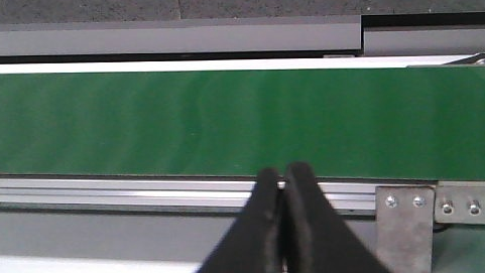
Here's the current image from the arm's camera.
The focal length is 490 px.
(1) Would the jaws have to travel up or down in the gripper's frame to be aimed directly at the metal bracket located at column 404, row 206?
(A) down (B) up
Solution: A
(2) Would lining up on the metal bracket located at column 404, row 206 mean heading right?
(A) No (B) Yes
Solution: B
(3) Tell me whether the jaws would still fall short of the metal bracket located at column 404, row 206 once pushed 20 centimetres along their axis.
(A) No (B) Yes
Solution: A
